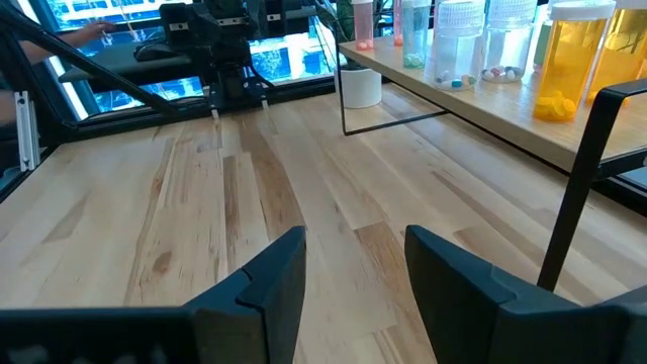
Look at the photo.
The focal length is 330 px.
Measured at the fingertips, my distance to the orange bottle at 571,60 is sixteen centimetres.
